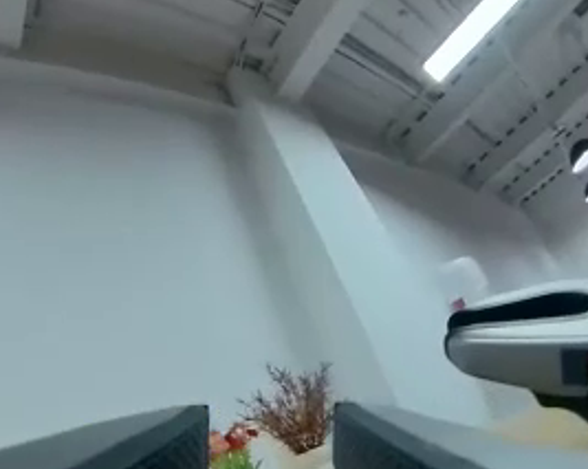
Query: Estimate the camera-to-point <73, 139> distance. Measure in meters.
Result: The estimated depth of point <73, 139> from the camera is 1.37 m.
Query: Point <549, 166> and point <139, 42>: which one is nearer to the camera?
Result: Looking at point <549, 166> and point <139, 42>, what sits nearer the lens is point <139, 42>.
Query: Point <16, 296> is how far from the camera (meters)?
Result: The camera sees point <16, 296> at a depth of 0.87 m.
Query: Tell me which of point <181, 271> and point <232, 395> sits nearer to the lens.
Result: For point <181, 271> versus point <232, 395>, closer to the camera is point <232, 395>.
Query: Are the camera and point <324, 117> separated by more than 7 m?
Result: Nope.
